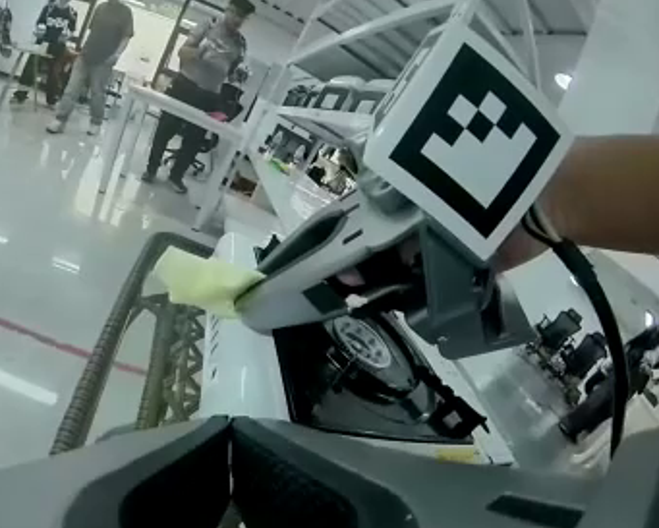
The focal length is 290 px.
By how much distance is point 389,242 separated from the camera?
5.32 inches

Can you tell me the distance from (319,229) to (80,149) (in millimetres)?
2951

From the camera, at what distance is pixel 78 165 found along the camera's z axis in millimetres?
1652

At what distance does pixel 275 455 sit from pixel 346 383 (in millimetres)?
144

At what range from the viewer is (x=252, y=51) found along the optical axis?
13.391ft

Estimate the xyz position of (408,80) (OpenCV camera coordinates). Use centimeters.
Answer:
(3.4, -6.9, 10.7)

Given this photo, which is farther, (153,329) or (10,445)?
(10,445)

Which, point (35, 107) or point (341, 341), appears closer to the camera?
point (341, 341)

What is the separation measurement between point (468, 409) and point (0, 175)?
7.513ft

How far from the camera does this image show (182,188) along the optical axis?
7.903 feet

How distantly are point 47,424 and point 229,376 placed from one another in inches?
31.95

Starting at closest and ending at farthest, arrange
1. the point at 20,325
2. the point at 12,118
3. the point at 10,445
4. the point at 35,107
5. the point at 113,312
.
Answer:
the point at 113,312 → the point at 10,445 → the point at 20,325 → the point at 12,118 → the point at 35,107

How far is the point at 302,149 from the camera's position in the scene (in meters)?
2.62

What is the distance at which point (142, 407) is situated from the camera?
6.98 inches

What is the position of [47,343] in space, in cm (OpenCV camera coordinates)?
(-88.2, 26.5, 62.1)

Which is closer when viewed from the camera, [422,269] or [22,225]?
[422,269]

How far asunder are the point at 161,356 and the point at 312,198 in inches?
62.88

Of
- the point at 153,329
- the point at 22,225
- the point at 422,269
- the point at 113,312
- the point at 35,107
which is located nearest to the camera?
the point at 422,269

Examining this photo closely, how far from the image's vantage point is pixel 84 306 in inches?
32.76

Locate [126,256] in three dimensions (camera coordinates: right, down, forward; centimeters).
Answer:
(-101.1, -4.7, 122.7)

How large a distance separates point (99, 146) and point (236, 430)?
3337mm

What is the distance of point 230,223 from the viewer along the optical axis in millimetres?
2030

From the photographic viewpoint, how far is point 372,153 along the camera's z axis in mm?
111
